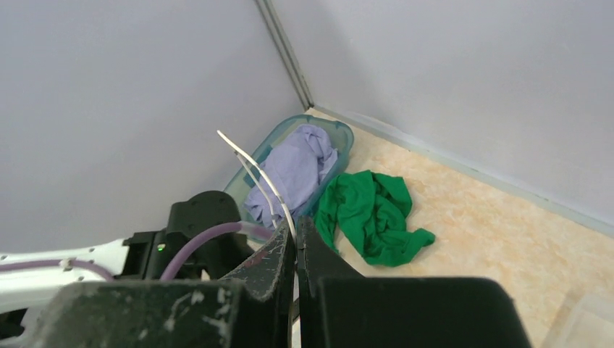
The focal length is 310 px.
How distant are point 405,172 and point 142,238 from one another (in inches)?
23.06

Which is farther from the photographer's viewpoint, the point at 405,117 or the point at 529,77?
the point at 405,117

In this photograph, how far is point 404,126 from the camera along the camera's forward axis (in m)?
0.804

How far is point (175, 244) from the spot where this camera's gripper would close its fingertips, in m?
0.198

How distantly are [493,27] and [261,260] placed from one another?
1.758 feet

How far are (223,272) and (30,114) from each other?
0.581m

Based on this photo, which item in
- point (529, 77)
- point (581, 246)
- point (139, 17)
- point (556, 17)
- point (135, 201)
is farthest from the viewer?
point (135, 201)

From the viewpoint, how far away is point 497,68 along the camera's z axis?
50.8 cm

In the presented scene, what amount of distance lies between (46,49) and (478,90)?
2.641ft

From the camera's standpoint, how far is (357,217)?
2.197ft

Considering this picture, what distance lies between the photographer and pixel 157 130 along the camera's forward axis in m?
0.782

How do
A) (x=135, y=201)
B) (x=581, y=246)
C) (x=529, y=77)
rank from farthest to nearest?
1. (x=135, y=201)
2. (x=581, y=246)
3. (x=529, y=77)

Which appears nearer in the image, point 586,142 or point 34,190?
point 586,142

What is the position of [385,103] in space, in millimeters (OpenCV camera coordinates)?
(198, -184, 791)

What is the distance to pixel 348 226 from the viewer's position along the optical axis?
2.192ft

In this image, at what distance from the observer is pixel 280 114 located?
102.1 cm

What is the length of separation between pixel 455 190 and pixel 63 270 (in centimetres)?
68.5

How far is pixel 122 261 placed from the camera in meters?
0.338

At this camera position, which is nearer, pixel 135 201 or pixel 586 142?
pixel 586 142

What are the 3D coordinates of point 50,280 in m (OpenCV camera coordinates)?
(-0.270, 0.110, 0.325)

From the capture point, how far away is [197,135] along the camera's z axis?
86.0 cm

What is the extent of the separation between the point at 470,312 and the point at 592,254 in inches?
27.28

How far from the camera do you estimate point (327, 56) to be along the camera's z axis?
2.698 ft

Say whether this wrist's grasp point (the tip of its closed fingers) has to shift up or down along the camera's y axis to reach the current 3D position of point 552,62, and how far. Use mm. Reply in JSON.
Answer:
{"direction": "up", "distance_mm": 182}

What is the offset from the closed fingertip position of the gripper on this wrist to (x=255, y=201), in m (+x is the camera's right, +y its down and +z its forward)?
(-0.130, 0.044, 0.657)

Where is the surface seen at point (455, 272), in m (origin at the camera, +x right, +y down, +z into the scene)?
(0.277, 0.180, 0.581)

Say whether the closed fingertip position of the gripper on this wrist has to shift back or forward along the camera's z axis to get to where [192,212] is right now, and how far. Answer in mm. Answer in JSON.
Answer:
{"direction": "forward", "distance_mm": 150}
